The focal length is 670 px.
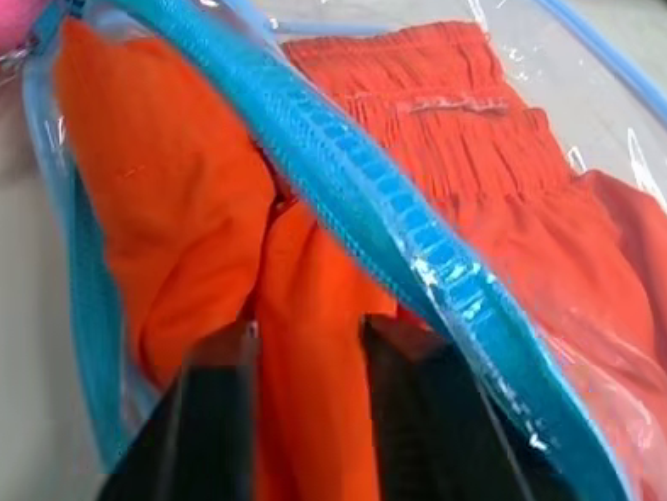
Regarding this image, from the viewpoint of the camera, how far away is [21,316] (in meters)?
0.15

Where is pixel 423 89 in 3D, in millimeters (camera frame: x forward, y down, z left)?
(226, -53, -29)

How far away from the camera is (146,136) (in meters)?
0.12

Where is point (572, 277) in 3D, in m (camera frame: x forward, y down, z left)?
(0.201, 0.008, -0.070)

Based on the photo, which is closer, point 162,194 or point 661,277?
point 162,194

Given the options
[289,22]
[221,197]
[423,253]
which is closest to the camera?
[423,253]

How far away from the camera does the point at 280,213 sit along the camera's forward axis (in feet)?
0.42

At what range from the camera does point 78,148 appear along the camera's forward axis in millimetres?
118

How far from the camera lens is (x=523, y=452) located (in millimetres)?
70

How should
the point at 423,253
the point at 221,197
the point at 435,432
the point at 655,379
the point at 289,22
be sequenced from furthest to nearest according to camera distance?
the point at 289,22, the point at 655,379, the point at 221,197, the point at 423,253, the point at 435,432

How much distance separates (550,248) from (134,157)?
5.33 inches

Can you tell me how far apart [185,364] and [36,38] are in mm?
117

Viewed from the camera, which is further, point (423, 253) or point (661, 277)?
point (661, 277)

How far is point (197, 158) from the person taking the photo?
117 millimetres

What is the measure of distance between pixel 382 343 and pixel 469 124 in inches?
5.87

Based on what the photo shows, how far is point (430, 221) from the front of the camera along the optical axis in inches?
3.63

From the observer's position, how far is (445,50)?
0.24 metres

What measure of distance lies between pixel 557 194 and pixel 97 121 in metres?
0.15

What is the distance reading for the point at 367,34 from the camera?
269mm

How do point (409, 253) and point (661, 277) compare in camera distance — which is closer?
point (409, 253)

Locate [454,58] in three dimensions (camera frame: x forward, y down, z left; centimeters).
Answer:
(23.7, -6.6, -4.1)

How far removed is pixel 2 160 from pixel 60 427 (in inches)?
3.03

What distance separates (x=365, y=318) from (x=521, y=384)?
0.02m
